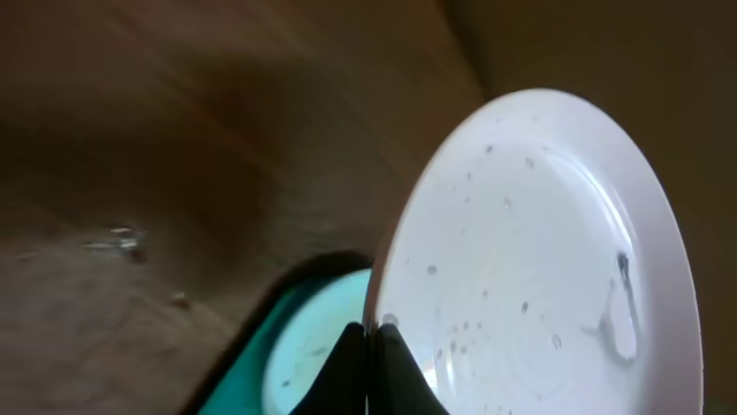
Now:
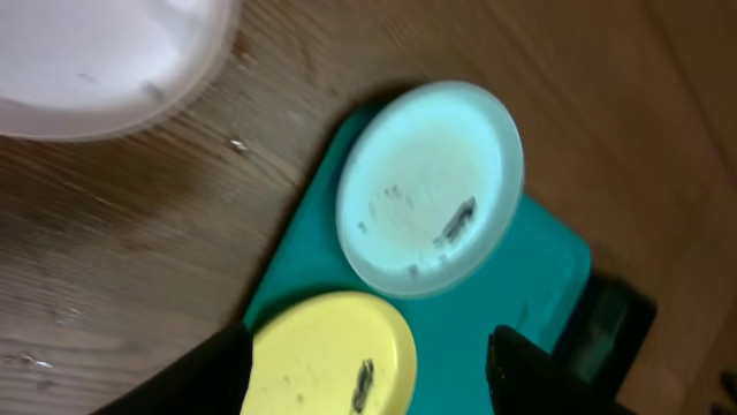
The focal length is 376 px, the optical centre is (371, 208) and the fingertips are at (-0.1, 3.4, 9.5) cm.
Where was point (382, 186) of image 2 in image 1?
[311, 349]
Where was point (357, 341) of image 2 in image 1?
out of view
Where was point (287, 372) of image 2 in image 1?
out of view
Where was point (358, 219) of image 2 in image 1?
[284, 379]
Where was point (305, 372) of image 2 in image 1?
out of view
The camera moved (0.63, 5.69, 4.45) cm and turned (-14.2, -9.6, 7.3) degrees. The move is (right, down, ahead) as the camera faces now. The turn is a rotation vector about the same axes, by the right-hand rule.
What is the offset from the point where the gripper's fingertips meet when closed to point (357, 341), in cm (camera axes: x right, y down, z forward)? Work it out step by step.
In image 1: out of view, so can't triangulate
Estimated depth ≈ 34.1 cm
Right of the camera = (x - centre x) * depth / focal length = (357 - 371) * 34.1 / 376 = -1.3 cm
Down from the camera = (y - centre y) * depth / focal length = (341 - 208) * 34.1 / 376 = 12.1 cm
From the fingertips = (right, down, depth) - fingertips = (-1.3, 12.1, 34.1) - (-0.1, 3.4, 9.5) = (-1.2, 8.7, 24.6) cm
Between the fingers? no
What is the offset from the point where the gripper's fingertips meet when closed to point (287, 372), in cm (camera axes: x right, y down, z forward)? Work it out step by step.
In image 1: out of view, so can't triangulate
Estimated depth ≈ 31.1 cm
Right of the camera = (x - centre x) * depth / focal length = (287 - 371) * 31.1 / 376 = -6.9 cm
Down from the camera = (y - centre y) * depth / focal length = (372 - 208) * 31.1 / 376 = 13.6 cm
From the fingertips = (right, down, depth) - fingertips = (-6.9, 13.6, 31.1) - (-0.1, 3.4, 9.5) = (-6.8, 10.2, 21.6) cm
Between the fingers? no
